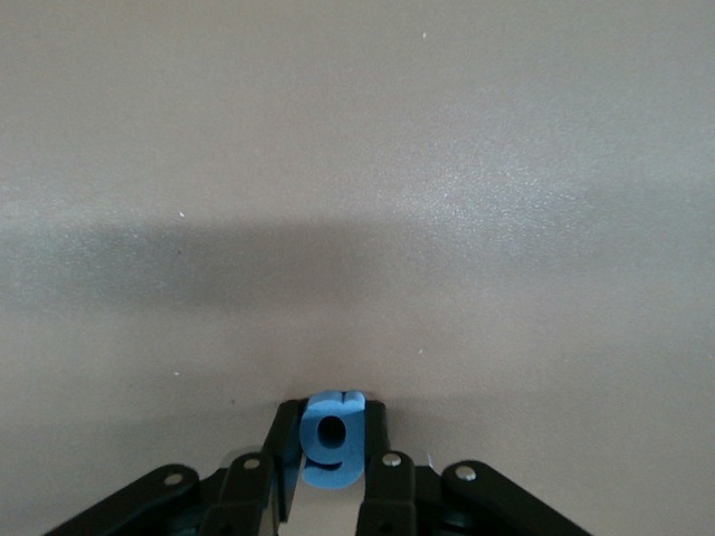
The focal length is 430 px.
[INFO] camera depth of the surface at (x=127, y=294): 15.3 cm
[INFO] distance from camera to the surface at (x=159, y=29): 14.5 cm
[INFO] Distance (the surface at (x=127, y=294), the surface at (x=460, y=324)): 11.9 cm
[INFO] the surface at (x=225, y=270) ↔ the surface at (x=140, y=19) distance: 9.0 cm
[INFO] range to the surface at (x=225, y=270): 15.3 cm
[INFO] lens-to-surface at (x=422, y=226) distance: 15.2 cm
